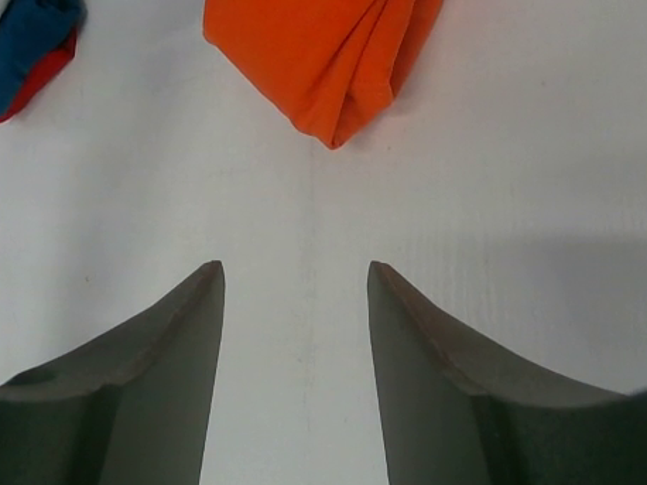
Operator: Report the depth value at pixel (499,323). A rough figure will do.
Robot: around 12 inches
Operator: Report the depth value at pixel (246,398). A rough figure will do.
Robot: around 16 inches
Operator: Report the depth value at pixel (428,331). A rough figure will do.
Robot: around 4 inches
